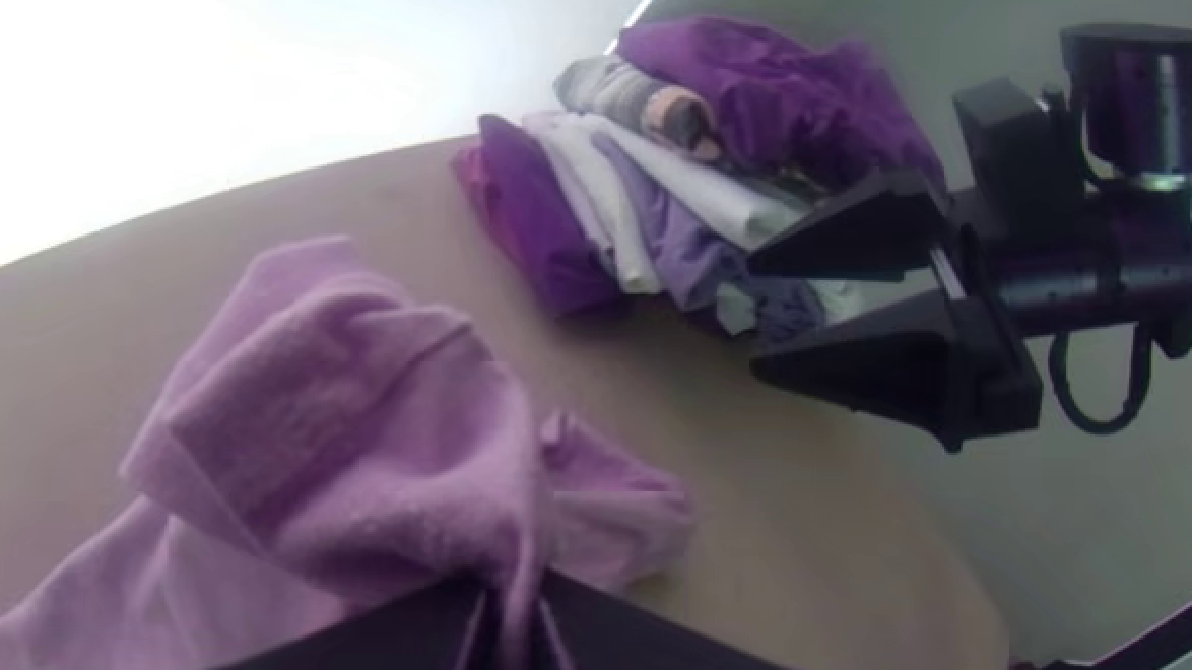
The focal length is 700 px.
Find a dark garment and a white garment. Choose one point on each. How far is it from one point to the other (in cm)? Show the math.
Dark garment: pixel (504, 171), depth ~ 48.3 cm
White garment: pixel (557, 128), depth ~ 48.9 cm
Offset across the image ~ 5.3 cm
Depth offset = 48.9 - 48.3 = 0.6 cm
Total distance = sqrt(offset across the image**2 + depth offset**2) = sqrt(5.3**2 + 0.6**2) = 5.3 cm
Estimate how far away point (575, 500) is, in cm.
35.5
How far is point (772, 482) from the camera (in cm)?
51.2
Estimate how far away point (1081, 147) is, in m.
0.179
